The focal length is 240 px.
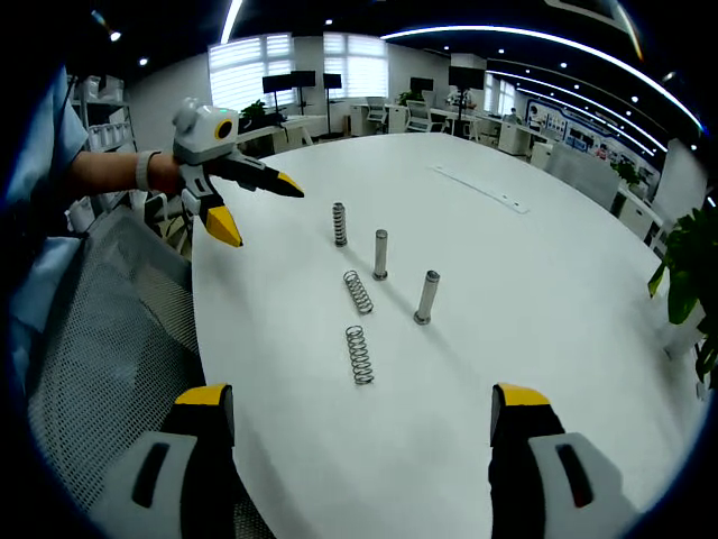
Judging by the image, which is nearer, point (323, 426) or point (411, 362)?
point (323, 426)

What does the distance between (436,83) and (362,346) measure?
249.56 inches

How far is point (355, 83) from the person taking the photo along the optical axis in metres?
3.681

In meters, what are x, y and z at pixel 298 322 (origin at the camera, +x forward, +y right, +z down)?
(0.229, -0.065, 0.045)

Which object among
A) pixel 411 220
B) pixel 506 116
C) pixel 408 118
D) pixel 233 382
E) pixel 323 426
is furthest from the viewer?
pixel 506 116

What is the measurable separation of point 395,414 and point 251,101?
478.2 centimetres

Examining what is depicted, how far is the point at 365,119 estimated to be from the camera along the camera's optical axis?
12.421 ft

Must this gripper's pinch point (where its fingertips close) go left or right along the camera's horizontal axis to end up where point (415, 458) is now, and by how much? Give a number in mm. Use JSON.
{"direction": "right", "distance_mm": 35}

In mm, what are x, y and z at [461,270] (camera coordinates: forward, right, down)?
(281, 124, -10)

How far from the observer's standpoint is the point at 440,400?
16.9 cm

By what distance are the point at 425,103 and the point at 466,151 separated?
293.7 centimetres

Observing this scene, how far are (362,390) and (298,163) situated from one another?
64.9cm

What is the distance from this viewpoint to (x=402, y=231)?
1.122 ft

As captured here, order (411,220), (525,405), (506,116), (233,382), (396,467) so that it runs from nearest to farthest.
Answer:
(525,405)
(396,467)
(233,382)
(411,220)
(506,116)

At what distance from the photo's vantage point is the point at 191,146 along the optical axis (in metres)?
0.182

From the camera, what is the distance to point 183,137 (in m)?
0.177

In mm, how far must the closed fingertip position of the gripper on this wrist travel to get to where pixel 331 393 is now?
68

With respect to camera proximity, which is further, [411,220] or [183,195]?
[411,220]

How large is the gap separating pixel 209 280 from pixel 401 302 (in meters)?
0.253

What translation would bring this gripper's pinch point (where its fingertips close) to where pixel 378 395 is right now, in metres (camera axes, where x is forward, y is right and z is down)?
(0.050, 0.008, 0.034)

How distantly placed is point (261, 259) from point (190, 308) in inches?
5.67

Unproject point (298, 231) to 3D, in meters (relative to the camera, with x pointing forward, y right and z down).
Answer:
(0.348, -0.099, -0.070)

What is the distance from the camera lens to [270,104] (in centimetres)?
322.1

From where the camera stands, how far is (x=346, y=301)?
0.816 ft

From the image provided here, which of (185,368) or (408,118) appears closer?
(185,368)

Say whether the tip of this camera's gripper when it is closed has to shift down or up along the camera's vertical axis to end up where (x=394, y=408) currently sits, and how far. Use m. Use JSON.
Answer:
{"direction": "down", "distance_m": 0.042}

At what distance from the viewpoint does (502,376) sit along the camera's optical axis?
17.7cm
